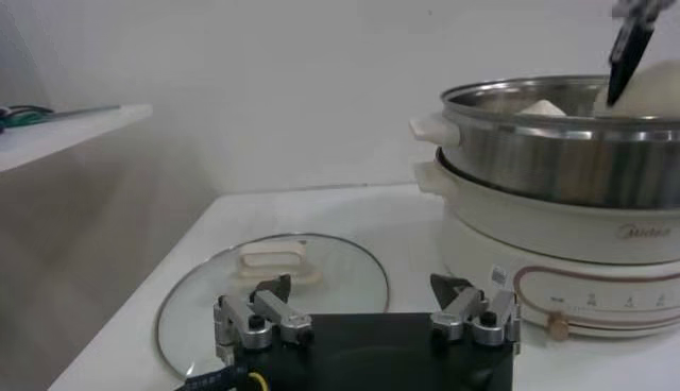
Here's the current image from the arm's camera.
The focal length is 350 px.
viewer distance to point (102, 309): 0.903 metres
point (125, 309) distance from point (69, 155): 0.485 metres
closer: point (338, 251) or point (69, 155): point (338, 251)
point (585, 347)/point (294, 220) farther from lens: point (294, 220)
depth order point (125, 309) vs point (543, 295) - farther: point (125, 309)
distance point (294, 220) to point (543, 295): 0.413 metres
